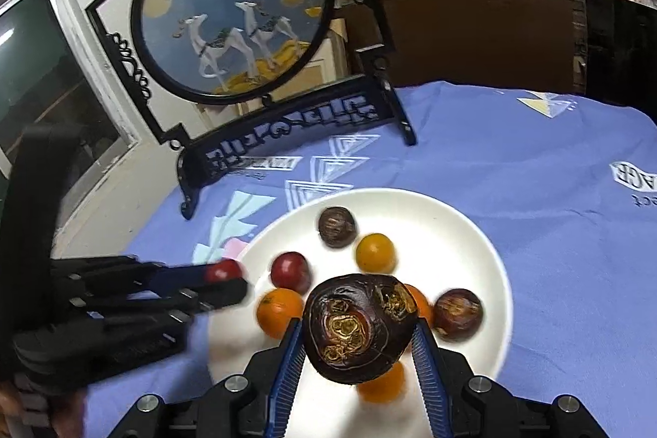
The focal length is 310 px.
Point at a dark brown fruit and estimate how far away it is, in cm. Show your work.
Location: (357, 327)
Opposite edges: (302, 329), (413, 329)
Size in pixels = 413 - 302 = 111 px
True size: about 4.1 cm
Depth = focal length * true size / size in pixels = 310 * 4.1 / 111 = 11.5 cm
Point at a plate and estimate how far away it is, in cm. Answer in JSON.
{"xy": [457, 227], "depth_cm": 26.1}
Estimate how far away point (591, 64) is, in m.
0.619
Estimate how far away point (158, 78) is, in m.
0.343
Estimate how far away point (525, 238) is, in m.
0.261
